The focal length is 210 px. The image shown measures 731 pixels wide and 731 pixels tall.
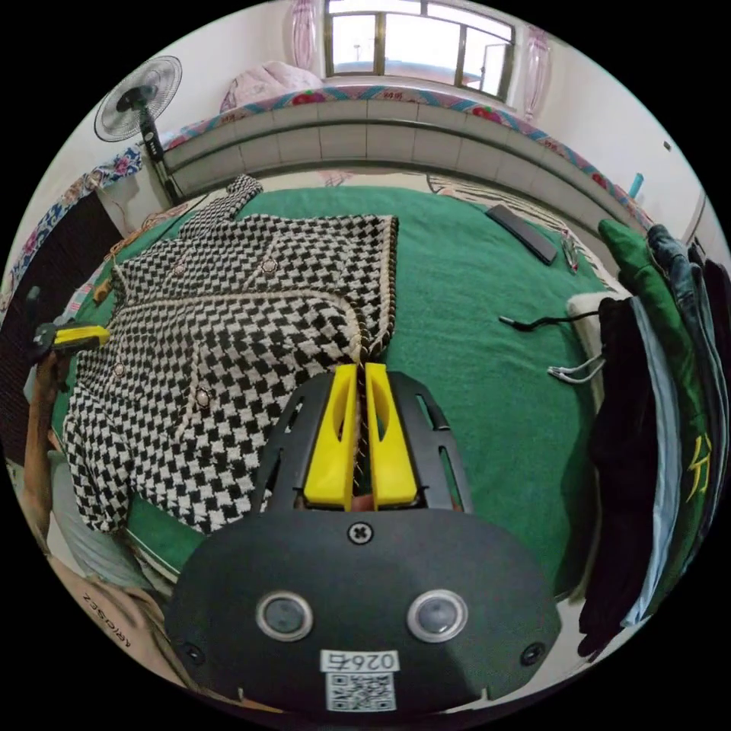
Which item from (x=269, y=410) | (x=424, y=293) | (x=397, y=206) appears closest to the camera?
(x=269, y=410)

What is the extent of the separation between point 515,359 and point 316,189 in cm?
58.3

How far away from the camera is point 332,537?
4.4 centimetres

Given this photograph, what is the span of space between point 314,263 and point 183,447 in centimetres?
29.9

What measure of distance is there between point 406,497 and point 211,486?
0.734 ft

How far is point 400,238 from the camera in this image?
33.8 cm

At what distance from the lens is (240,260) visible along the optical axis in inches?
12.16

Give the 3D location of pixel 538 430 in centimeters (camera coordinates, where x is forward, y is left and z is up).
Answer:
(21.2, -21.9, -7.8)

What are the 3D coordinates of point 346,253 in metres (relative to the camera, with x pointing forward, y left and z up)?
(0.298, 0.030, 0.178)

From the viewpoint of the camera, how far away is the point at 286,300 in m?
0.24

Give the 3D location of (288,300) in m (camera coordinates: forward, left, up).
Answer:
(0.245, 0.096, 0.085)

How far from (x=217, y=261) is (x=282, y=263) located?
0.15m

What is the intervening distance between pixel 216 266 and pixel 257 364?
260 mm

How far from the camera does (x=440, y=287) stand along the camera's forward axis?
0.955 ft

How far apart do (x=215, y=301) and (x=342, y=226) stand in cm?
24.5

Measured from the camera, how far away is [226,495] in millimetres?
167

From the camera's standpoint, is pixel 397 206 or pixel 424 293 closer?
pixel 424 293

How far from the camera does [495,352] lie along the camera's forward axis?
252mm

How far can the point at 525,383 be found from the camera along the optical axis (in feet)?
0.78

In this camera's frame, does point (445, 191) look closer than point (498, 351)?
No

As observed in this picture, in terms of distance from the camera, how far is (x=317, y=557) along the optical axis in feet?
0.13

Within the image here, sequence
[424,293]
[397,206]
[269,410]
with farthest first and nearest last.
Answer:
[397,206] → [424,293] → [269,410]
